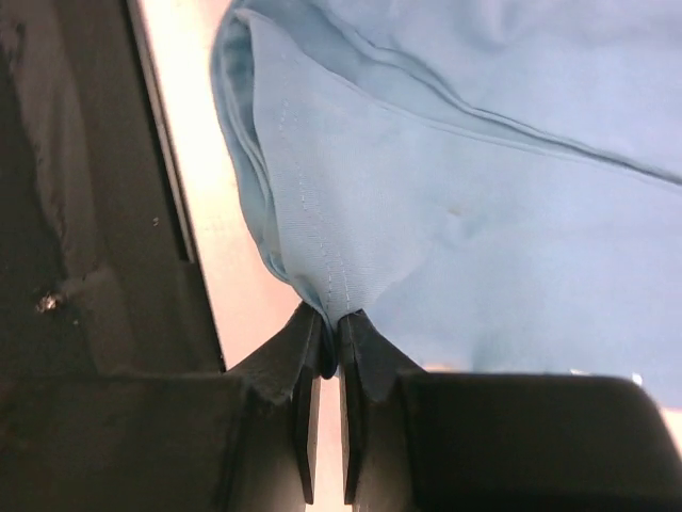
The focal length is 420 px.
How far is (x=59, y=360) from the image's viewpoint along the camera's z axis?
0.241 metres

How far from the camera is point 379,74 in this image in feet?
0.692

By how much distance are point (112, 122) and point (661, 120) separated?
29.5 centimetres

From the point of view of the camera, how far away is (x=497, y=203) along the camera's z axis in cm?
22.4

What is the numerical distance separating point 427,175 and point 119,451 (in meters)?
0.208

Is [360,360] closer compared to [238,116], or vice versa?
[360,360]

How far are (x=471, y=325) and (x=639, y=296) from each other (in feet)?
0.322

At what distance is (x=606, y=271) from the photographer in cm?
23.3

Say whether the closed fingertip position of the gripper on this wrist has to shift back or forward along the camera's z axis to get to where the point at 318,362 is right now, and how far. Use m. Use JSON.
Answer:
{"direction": "back", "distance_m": 0.042}

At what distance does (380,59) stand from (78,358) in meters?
0.236

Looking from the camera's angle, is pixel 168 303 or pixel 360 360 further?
pixel 168 303

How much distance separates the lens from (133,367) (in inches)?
9.57

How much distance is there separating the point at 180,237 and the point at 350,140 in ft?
0.356

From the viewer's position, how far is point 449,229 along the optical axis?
0.738ft

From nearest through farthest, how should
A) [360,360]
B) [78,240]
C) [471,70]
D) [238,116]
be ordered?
[360,360] < [238,116] < [471,70] < [78,240]

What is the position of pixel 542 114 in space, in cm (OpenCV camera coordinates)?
(10.7, -7.3, 21.8)

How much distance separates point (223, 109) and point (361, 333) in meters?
0.123

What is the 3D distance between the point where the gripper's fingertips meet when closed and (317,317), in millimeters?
28

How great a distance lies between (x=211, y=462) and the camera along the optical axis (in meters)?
0.030

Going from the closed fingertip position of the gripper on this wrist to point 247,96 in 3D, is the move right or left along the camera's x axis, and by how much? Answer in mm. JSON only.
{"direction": "left", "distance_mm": 35}

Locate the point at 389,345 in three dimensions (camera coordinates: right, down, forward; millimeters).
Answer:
(12, 21, 98)

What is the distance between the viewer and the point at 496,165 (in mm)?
222

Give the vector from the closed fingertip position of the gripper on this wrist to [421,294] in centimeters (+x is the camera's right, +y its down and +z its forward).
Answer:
(4.8, 0.3, 7.9)

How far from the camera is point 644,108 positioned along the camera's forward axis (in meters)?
0.221

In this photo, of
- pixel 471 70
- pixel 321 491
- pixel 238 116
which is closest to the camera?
pixel 238 116

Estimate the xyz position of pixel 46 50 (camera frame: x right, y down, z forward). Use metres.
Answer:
(-0.154, -0.107, 0.218)

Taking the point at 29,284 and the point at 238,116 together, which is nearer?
the point at 238,116
